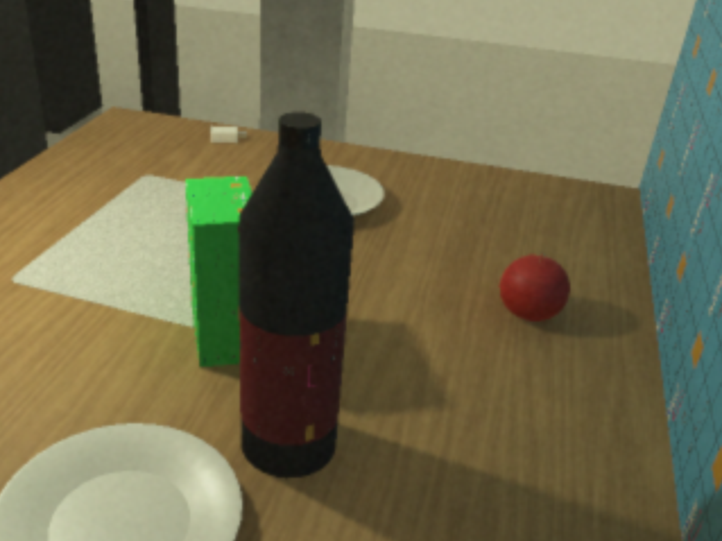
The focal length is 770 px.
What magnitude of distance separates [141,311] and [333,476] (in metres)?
0.323

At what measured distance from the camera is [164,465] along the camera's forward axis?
2.151ft

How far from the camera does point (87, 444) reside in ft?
2.155

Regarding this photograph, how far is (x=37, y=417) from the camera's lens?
0.702 m

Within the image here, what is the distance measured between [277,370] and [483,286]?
1.387 ft

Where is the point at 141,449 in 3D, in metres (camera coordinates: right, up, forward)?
(-0.195, -0.158, 0.664)

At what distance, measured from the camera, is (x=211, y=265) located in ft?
2.375

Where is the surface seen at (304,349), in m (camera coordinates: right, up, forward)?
(-0.045, -0.061, 0.595)

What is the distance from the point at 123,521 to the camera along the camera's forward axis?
605mm

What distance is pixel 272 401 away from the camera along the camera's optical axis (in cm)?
62.2

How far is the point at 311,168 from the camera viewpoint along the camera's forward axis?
0.545m

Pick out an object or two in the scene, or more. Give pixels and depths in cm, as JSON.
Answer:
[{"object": "plate", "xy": [114, 521], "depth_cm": 60.4}, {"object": "box", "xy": [216, 265], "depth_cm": 72.5}]

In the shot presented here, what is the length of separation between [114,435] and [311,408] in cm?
18.5

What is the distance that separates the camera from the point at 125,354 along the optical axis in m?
0.793
